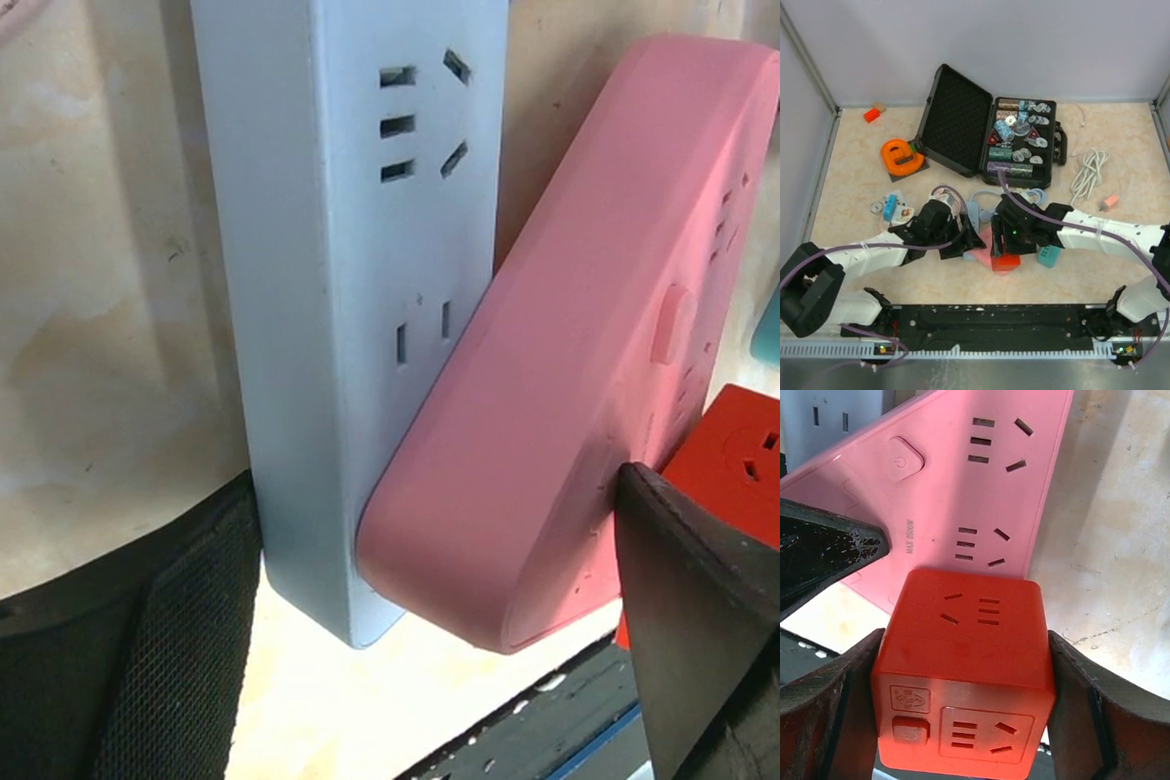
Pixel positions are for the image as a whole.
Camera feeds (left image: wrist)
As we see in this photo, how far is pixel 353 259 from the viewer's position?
10.0cm

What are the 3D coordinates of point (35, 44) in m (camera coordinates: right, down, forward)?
(-0.050, -0.049, 0.102)

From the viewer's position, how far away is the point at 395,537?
0.12m

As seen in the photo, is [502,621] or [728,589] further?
[502,621]

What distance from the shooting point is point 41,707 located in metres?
0.06

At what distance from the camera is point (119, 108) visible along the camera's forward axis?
111mm

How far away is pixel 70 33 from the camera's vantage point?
104 mm

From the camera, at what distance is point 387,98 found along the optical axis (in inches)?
3.78

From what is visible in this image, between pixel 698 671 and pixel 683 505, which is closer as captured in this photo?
pixel 698 671

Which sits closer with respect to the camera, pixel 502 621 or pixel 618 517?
pixel 502 621

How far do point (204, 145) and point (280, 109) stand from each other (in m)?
0.03

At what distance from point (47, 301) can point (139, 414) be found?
2.7 centimetres

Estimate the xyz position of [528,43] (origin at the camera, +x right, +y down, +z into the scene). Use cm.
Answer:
(3.0, -7.4, 14.8)

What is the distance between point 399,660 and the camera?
0.21 m

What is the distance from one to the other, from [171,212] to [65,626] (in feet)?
0.25

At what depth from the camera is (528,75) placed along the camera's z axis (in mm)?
152
